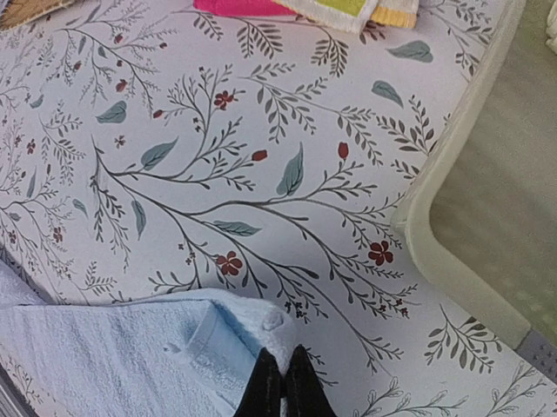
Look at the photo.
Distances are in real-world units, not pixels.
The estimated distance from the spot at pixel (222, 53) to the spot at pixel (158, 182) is 4.0 inches.
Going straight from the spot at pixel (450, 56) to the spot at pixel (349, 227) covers 5.4 inches.
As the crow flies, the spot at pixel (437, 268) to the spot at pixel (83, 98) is 11.1 inches.
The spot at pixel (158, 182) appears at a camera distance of 7.4 inches.
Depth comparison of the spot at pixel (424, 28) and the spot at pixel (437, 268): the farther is the spot at pixel (424, 28).
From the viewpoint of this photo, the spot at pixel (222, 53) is 7.4 inches away.
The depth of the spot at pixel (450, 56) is 6.3 inches.
